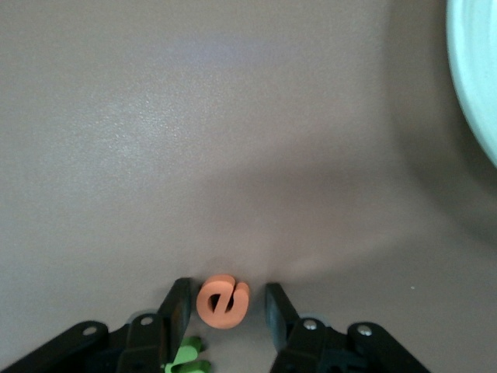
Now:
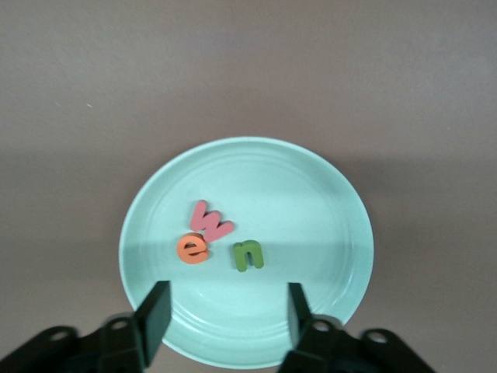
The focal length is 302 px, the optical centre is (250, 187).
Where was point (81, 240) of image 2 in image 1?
[327, 129]
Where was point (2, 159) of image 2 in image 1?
[167, 37]
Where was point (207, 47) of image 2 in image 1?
out of view
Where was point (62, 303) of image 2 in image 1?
[325, 262]
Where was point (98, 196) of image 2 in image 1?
[335, 35]
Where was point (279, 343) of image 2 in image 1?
out of view
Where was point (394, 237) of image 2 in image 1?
out of view
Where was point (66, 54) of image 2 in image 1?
out of view
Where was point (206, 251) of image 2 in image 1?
out of view
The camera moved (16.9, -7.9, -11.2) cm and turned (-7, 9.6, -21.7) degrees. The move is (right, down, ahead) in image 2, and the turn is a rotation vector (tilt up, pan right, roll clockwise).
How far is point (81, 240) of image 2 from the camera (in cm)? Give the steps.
Same point in image 1: (327, 129)
Lens distortion: small
Without the rotation = (327, 129) rotated by (7, -9.6, 21.7) degrees = (300, 116)
Parallax in x = 300 − 81 = 219 px
Pixels from centre = 300 − 250 = 50 px
Depth = (focal length × move right − pixels from centre × move ahead) ÷ parallax = (302 × 16.9 − 50 × (-11.2)) ÷ 219 = (5103.8 − (-560)) ÷ 219 = 5663.8 ÷ 219 = 25.9 cm
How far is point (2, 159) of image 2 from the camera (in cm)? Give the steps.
Same point in image 1: (167, 37)
Lens distortion: small
Without the rotation = (167, 37) rotated by (7, -9.6, 21.7) degrees = (180, -54)
Parallax in y = -54 − 159 = -213 px
Pixels from centre = -54 − 187 = -241 px
Depth = (focal length × move down − pixels from centre × move ahead) ÷ parallax = (302 × (-7.9) − (-241) × (-11.2)) ÷ (-213) = (-2385.8 − 2699.2) ÷ (-213) = -5085 ÷ (-213) = 23.9 cm
